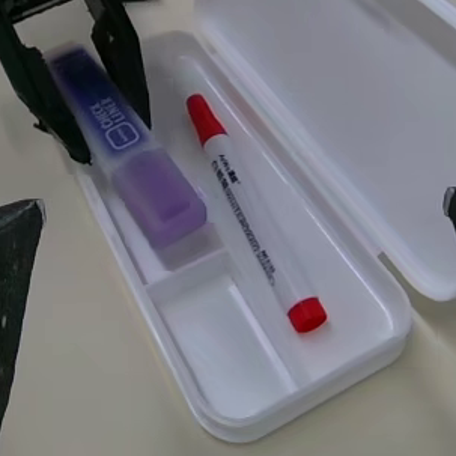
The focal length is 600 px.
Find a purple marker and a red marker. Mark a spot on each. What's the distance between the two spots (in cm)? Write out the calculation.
Purple marker: pixel (148, 181), depth ≈ 24.2 cm
Red marker: pixel (295, 294), depth ≈ 22.6 cm
Gap across the image ≈ 7.1 cm
Depth gap = 24.2 − 22.6 = 1.6 cm
Distance = √(gap across the image² + depth gap²) = √(7.1² + 1.6²) = 7.3 cm
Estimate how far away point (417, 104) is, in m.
0.21
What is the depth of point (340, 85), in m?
0.24
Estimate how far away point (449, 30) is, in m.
0.19
